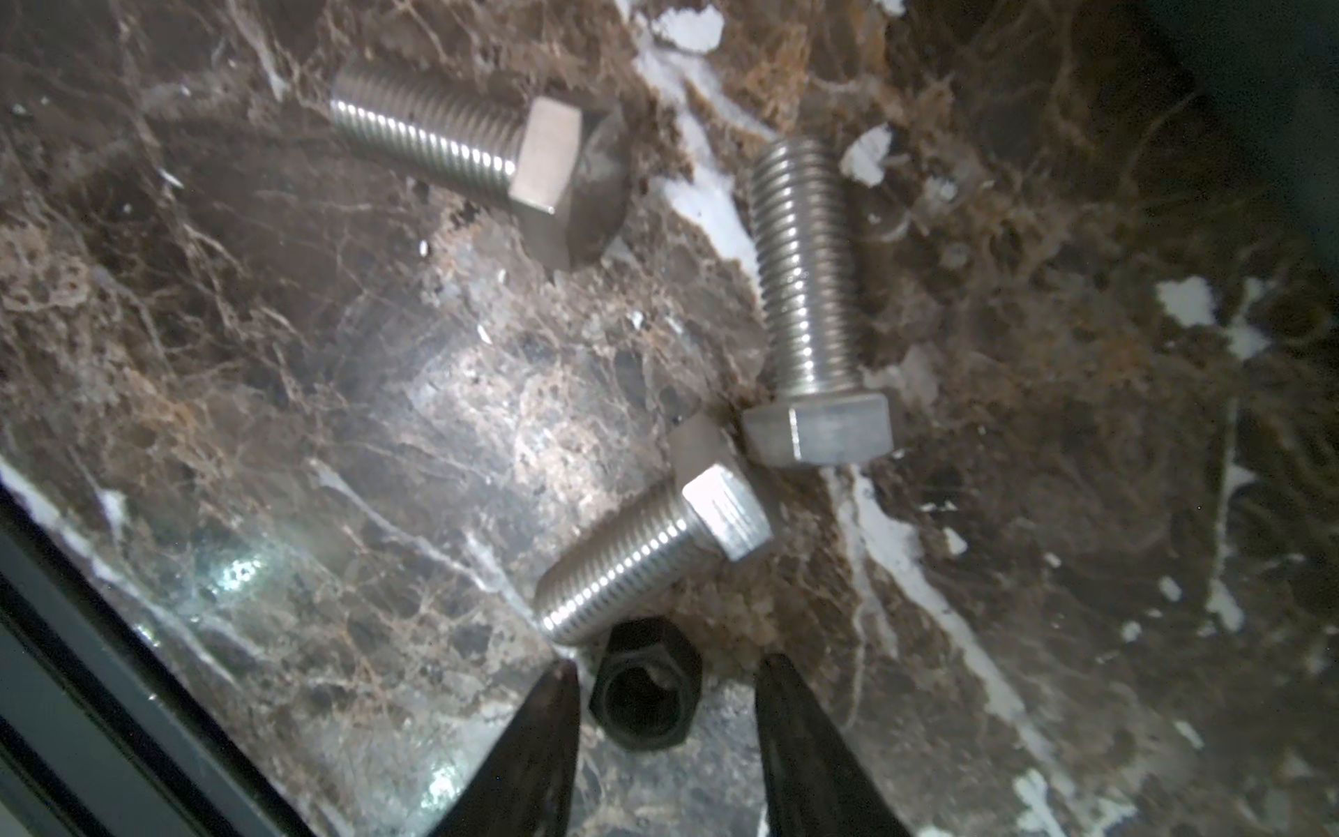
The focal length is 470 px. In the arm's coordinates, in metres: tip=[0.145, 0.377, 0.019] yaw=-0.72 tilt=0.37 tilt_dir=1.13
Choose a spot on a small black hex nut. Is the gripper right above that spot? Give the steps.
Small black hex nut: at (646, 695)
Spot straight below the gripper: (664, 682)
Gap right in the image ~ -0.004 m
Gap up in the image ~ -0.006 m
Image right, in the arm's axes = (cos(yaw), sin(yaw)) = (cos(-0.72), sin(-0.72)) = (0.752, -0.659)
Image up, in the arm's axes = (-sin(yaw), cos(yaw)) = (0.659, 0.752)
Move = gap right * image right + gap up * image up = -0.004 * (0.752, -0.659) + (-0.006) * (0.659, 0.752) = (-0.007, -0.002) m
New position = tip + move = (0.145, 0.377) + (-0.007, -0.002) = (0.138, 0.375) m
Distance to move = sqrt((-0.007)**2 + (-0.002)**2) = 0.007 m
Lined up (within 0.02 m)? 0.007 < 0.02, so yes
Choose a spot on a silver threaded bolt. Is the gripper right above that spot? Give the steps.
Silver threaded bolt: at (646, 559)
Spot straight below the gripper: (664, 682)
Gap right in the image ~ -0.002 m
Gap up in the image ~ 0.028 m
Image right, in the arm's axes = (cos(yaw), sin(yaw)) = (cos(-0.72), sin(-0.72)) = (0.752, -0.659)
Image up, in the arm's axes = (-sin(yaw), cos(yaw)) = (0.659, 0.752)
Move = gap right * image right + gap up * image up = -0.002 * (0.752, -0.659) + 0.028 * (0.659, 0.752) = (0.017, 0.022) m
New position = tip + move = (0.145, 0.377) + (0.017, 0.022) = (0.162, 0.399) m
Distance to move = sqrt(0.017**2 + 0.022**2) = 0.028 m
Lined up (within 0.02 m)? 0.028 >= 0.02, so no
